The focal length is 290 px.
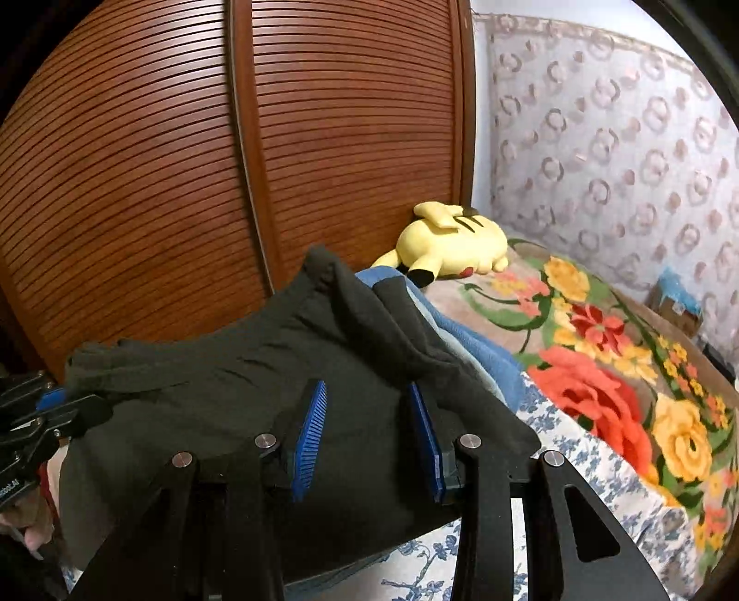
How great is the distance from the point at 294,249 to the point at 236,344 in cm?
59.9

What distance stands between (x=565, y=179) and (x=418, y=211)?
1.150 m

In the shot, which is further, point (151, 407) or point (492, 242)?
point (492, 242)

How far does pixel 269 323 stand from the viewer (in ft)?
0.596

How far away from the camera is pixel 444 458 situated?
71 millimetres

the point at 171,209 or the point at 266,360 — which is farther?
the point at 171,209

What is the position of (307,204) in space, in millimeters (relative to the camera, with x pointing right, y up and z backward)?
(-149, 286, -685)

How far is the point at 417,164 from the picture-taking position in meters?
0.820

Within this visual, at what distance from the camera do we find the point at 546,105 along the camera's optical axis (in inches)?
41.97

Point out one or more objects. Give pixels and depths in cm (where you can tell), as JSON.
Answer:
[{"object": "dark pants", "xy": [240, 370], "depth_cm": 16.1}, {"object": "blue garment", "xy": [480, 351]}]

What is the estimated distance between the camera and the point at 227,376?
15.8 centimetres

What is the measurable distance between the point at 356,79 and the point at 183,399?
31.01 inches

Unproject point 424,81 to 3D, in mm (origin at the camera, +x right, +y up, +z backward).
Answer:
(180, 727, -659)

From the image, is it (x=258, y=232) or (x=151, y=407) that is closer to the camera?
(x=151, y=407)

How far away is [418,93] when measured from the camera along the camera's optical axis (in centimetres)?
67.4

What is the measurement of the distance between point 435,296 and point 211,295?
22.64 inches

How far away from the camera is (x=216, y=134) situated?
474 millimetres

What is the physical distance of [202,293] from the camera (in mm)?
642
